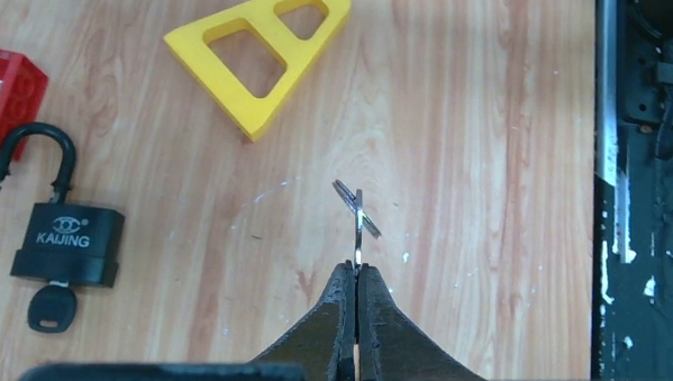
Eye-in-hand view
Do you think the surface at [30, 226] or the surface at [561, 130] is closer to the camera? the surface at [30, 226]
So how far away from us is the surface at [28, 97] in this picture? 0.338 m
Estimate how far from the lens the surface at [625, 153] is. 0.365 m
Say how far the surface at [67, 161] is from the surface at [546, 211]. 0.333 m
Give an estimate of the distance between the surface at [561, 130] and the surface at [28, 97]. 0.380 m
Tell me the distance from the camera to the surface at [67, 161]. 0.329 m
I want to know how far the surface at [30, 226] is from the surface at [482, 327]. 0.298 m
Estimate the distance between the camera and the surface at [482, 327]. 0.325 m
